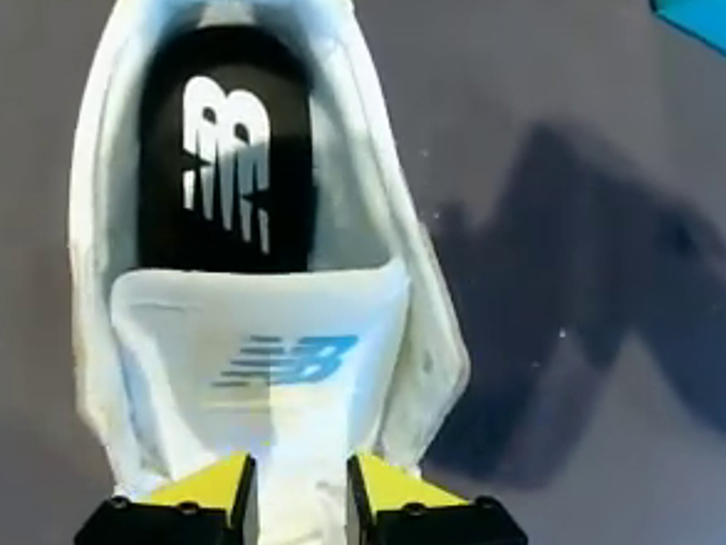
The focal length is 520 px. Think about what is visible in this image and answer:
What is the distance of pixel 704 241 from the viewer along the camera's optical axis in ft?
0.90

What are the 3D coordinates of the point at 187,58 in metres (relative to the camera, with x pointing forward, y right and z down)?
(0.156, -0.057, -0.071)

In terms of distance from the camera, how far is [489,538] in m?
0.08

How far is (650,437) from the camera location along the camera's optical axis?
27.2 centimetres

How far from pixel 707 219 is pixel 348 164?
254 millimetres

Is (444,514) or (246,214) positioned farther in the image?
(246,214)

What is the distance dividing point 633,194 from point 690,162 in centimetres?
5.8

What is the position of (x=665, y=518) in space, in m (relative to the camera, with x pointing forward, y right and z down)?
(0.285, 0.211, 0.167)

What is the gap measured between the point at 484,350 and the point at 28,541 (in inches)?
9.47

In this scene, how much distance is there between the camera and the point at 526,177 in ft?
0.78

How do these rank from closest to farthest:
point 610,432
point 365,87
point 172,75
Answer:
point 365,87, point 172,75, point 610,432

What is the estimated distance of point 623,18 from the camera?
0.823 feet

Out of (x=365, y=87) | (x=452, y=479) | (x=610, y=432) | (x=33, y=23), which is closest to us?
(x=365, y=87)

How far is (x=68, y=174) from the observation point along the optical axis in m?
0.19

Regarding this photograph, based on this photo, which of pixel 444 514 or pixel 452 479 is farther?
pixel 452 479

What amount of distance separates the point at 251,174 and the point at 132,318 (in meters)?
0.07

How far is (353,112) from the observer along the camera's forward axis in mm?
132

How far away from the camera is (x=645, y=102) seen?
0.26 meters

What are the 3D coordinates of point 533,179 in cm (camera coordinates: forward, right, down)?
(23.9, 8.3, -4.4)

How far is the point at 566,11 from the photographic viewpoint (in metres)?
0.24

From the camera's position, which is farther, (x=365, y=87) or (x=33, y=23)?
(x=33, y=23)

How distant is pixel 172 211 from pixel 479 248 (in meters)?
0.14

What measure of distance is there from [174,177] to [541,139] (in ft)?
0.56
